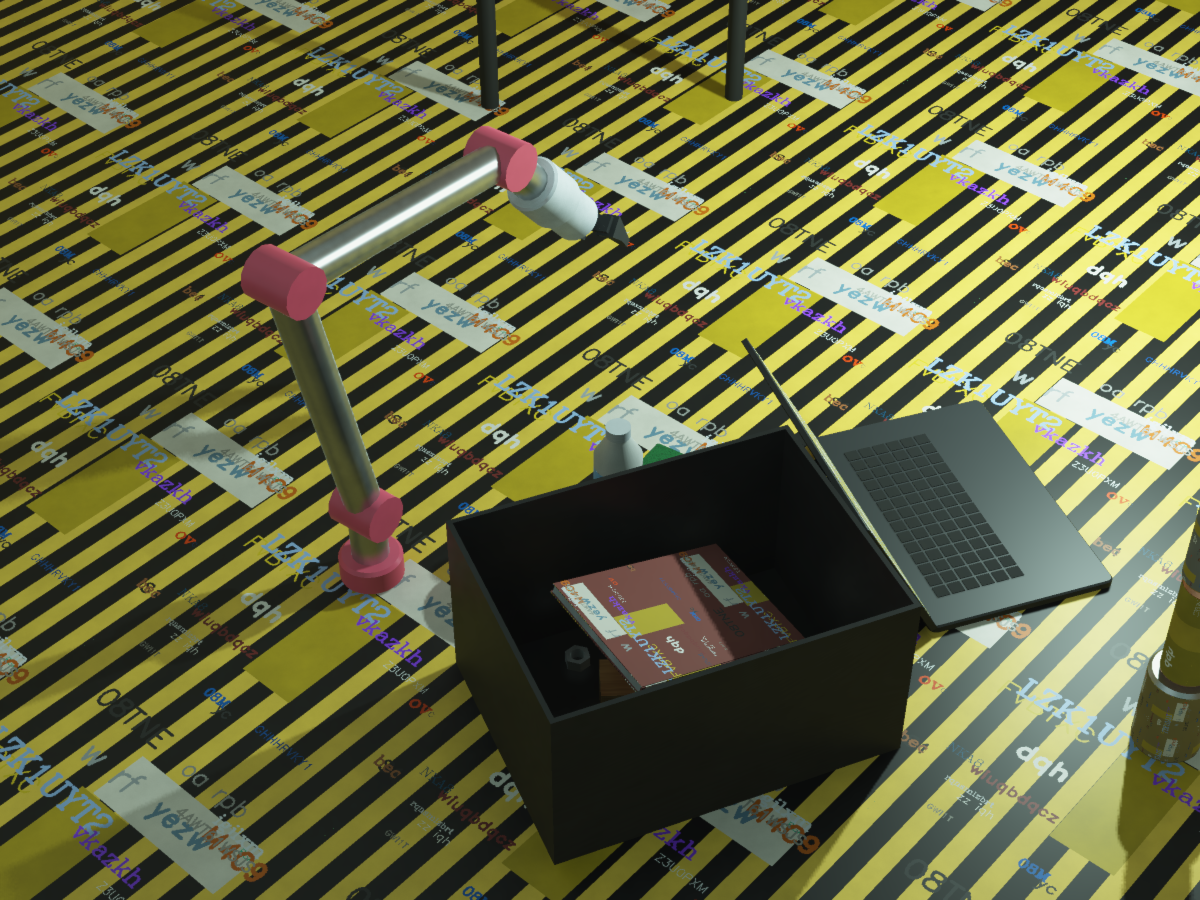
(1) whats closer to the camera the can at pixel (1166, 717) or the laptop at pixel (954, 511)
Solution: The can
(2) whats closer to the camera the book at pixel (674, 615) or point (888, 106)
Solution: The book at pixel (674, 615)
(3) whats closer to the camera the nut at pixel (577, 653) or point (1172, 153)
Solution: The nut at pixel (577, 653)
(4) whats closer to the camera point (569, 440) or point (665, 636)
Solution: Point (665, 636)
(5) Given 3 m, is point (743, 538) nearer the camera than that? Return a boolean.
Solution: True
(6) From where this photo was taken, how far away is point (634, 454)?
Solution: 2.34 m
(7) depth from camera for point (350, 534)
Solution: 2.30 m
